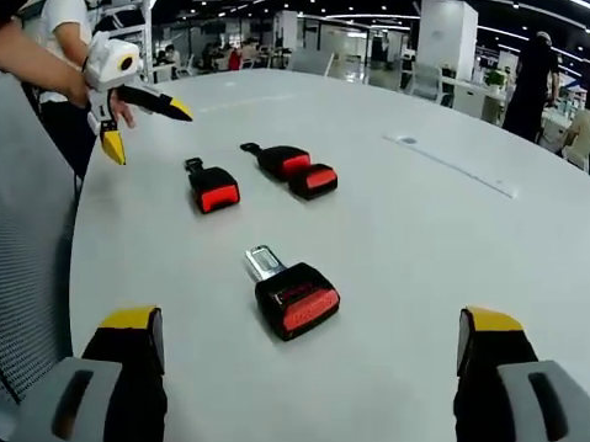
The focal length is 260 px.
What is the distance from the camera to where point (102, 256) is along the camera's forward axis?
8.79 inches

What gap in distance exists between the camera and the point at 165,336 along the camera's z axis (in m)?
0.166

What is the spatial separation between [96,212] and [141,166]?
138mm

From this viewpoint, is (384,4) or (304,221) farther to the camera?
(384,4)

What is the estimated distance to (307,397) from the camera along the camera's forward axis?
139 mm

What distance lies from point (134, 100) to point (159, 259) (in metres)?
0.256

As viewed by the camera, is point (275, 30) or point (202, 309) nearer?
point (202, 309)

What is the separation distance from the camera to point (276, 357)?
162 mm

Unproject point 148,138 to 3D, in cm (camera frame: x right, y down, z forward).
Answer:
(-34.2, -18.5, 51.7)

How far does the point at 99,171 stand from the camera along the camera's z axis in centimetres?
38.0

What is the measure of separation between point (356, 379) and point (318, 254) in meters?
0.125

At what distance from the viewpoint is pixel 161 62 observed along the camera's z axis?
156.15 inches

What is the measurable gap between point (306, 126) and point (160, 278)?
469mm

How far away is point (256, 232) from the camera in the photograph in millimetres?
269

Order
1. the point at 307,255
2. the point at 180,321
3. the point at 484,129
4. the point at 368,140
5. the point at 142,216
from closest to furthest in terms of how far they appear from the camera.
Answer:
the point at 180,321
the point at 307,255
the point at 142,216
the point at 368,140
the point at 484,129

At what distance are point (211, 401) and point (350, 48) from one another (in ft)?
22.200

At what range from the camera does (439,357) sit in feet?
0.506

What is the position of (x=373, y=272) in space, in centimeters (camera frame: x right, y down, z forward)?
(7.1, 4.8, 22.6)

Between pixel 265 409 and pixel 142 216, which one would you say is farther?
pixel 142 216

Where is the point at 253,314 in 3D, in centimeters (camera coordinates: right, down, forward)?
(-3.2, 7.2, 19.1)

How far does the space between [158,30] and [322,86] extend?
6.680 m

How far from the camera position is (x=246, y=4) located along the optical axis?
4.946 metres

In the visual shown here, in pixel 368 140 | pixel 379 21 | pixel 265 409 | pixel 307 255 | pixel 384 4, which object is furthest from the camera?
pixel 379 21
